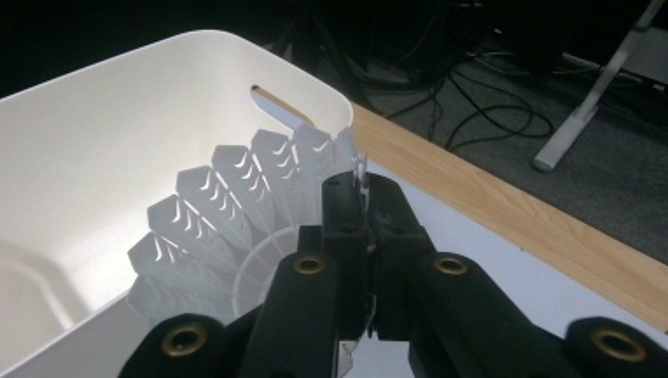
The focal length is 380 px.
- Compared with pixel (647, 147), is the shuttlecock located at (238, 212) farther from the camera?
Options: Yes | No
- No
